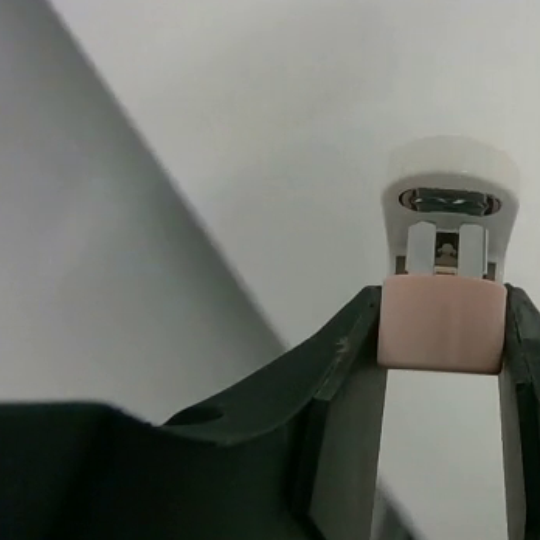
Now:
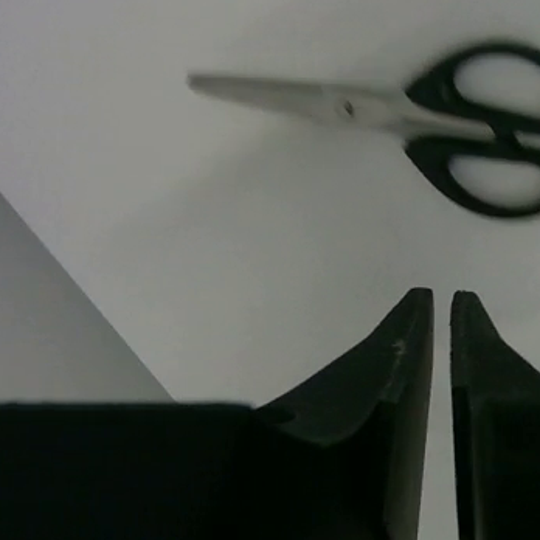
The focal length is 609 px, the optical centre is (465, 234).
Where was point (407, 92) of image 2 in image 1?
out of view
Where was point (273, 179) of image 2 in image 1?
out of view
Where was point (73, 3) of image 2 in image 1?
out of view
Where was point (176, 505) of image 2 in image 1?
on the gripper
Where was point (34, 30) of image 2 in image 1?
out of view
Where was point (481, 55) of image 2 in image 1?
out of view
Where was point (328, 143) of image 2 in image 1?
out of view
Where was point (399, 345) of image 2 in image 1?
on the gripper
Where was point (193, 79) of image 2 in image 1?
out of view
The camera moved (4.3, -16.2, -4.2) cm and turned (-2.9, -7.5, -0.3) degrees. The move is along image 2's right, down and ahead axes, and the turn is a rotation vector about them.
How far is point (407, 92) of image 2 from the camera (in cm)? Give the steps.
In image 1: out of view, so can't triangulate
Depth by eye: about 21.6 cm
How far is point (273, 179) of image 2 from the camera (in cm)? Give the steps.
In image 1: out of view, so can't triangulate
Depth by eye: about 25.7 cm
